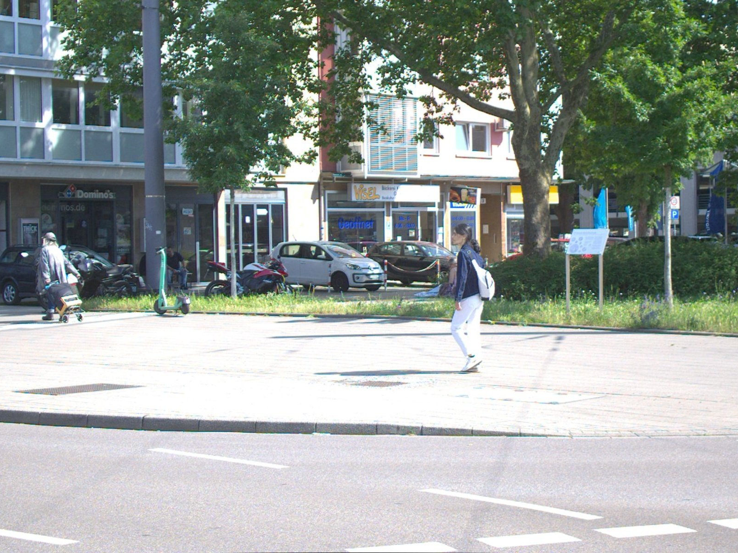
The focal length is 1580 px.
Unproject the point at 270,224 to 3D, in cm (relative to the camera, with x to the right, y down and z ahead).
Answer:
(-316, -165, 5033)

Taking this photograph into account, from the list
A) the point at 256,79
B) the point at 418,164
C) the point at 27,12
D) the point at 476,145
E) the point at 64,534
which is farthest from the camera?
the point at 476,145

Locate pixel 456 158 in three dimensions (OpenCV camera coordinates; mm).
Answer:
(3230, -4299, 58111)

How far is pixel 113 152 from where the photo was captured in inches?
1709

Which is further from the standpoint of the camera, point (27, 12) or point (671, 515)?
point (27, 12)

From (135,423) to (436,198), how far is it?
43.6m

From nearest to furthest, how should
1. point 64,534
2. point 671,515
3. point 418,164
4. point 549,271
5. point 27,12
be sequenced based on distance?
point 64,534 → point 671,515 → point 549,271 → point 27,12 → point 418,164

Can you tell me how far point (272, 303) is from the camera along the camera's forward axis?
28428mm

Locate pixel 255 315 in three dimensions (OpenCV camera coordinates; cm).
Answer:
(-185, 64, 2591)

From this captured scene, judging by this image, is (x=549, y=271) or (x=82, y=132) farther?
(x=82, y=132)

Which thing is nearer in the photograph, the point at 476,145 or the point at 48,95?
the point at 48,95

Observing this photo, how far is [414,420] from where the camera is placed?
42.8ft

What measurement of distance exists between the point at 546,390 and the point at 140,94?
70.9ft

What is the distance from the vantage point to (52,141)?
41763 mm

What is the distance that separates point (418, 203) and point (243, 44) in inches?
1272

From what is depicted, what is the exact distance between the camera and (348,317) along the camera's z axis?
985 inches

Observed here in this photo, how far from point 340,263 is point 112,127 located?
7.47 m

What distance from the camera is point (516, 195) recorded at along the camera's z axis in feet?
200

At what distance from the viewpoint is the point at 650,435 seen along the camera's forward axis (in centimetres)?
1255

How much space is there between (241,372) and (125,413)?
191 inches

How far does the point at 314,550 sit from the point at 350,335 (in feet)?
47.9

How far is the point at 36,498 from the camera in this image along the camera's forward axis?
9318mm

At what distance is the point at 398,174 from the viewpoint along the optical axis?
54921 mm
